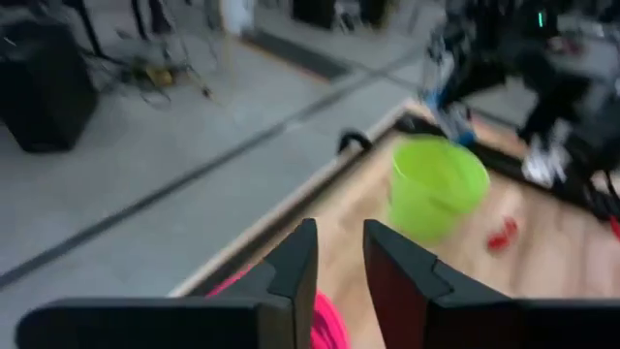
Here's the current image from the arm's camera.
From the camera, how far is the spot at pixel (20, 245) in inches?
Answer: 54.9 inches
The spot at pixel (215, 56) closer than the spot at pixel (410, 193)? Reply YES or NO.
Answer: NO
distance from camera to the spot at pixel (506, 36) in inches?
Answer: 13.5 inches
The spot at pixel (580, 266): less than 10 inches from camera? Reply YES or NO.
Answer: NO
